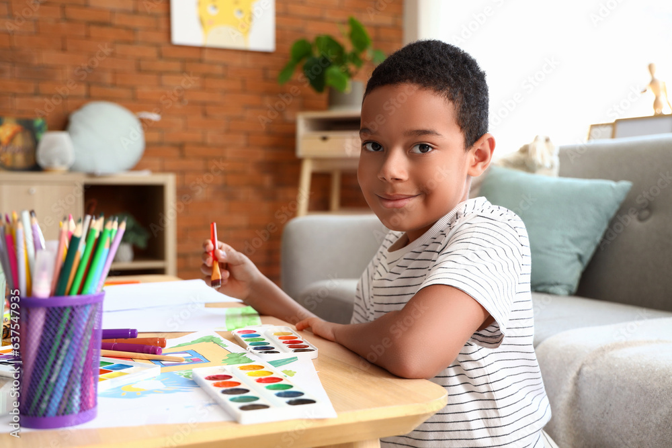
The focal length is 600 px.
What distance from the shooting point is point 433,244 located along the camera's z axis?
824 mm

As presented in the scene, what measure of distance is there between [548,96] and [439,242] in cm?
225

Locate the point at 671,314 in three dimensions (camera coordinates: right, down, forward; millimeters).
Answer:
(807, 216, 1438)

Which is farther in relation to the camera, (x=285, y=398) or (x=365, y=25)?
(x=365, y=25)

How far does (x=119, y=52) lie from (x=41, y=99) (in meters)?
0.46

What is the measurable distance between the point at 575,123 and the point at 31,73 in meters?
2.61

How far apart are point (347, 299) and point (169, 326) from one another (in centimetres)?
77

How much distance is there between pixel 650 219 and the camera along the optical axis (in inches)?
62.9

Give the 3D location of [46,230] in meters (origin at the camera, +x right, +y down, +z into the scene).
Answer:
(-1.24, 0.03, 2.56)

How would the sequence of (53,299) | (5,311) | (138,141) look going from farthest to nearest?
(138,141), (5,311), (53,299)

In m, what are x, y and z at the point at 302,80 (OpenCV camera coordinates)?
(-0.20, -0.86, 3.59)

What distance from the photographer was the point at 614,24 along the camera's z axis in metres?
2.58

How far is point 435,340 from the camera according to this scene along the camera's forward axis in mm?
607

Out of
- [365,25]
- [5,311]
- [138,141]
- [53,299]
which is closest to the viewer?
[53,299]

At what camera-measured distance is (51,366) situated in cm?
45

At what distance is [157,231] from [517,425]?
2.60 metres

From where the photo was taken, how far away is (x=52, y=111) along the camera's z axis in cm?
299

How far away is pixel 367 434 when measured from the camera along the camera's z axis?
0.50 metres

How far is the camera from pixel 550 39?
2.87 m

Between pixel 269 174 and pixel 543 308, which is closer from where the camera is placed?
pixel 543 308

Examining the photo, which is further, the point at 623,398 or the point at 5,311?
the point at 623,398

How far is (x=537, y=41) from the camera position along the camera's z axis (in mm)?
2936

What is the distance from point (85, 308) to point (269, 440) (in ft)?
0.56
